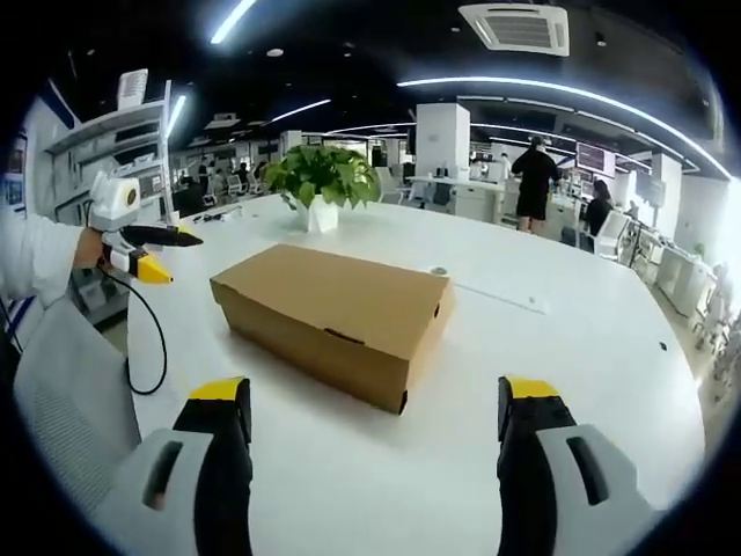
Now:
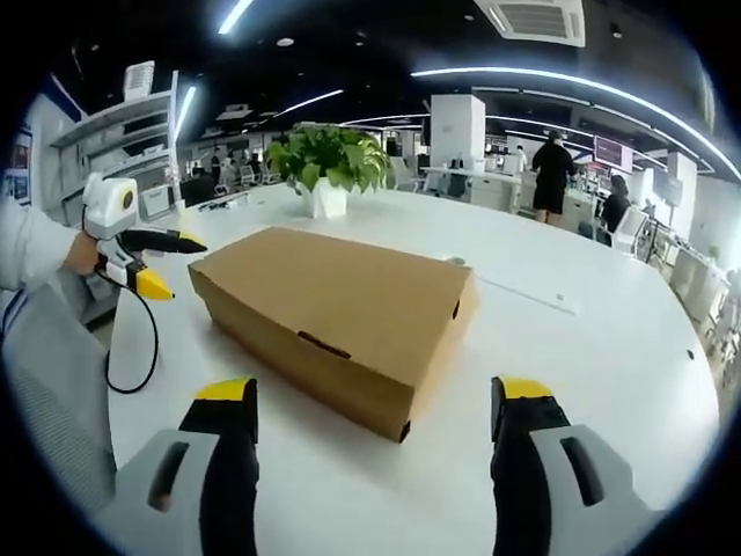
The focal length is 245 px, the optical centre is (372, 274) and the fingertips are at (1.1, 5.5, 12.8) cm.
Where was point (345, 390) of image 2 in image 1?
[354, 371]
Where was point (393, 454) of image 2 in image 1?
[393, 423]
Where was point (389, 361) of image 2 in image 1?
[387, 343]
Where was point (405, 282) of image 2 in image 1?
[398, 291]
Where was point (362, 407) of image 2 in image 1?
[368, 384]
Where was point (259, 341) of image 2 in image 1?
[277, 339]
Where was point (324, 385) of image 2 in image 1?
[336, 369]
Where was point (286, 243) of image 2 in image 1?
[292, 260]
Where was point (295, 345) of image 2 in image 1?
[312, 337]
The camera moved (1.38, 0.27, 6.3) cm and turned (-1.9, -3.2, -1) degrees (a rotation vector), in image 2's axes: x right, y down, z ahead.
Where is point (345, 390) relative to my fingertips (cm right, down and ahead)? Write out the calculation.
In image 1: (354, 371)
Lens distortion: too large to triangulate
Depth by eye ≈ 15.7 cm
Right of the camera ≈ -1.9 cm
Down from the camera ≈ 8.2 cm
Offset = (right, down, depth) - fingertips = (-1.9, 8.2, 15.7) - (1.1, 5.5, 12.8) = (-3.0, 2.7, 2.9) cm
Between the fingers? no
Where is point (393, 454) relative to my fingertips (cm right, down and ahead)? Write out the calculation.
In image 1: (393, 423)
Lens distortion: too large to triangulate
Depth by eye ≈ 15.1 cm
Right of the camera ≈ 1.6 cm
Down from the camera ≈ 14.0 cm
Offset = (right, down, depth) - fingertips = (1.6, 14.0, 15.1) - (1.1, 5.5, 12.8) = (0.5, 8.5, 2.3) cm
Between the fingers? no
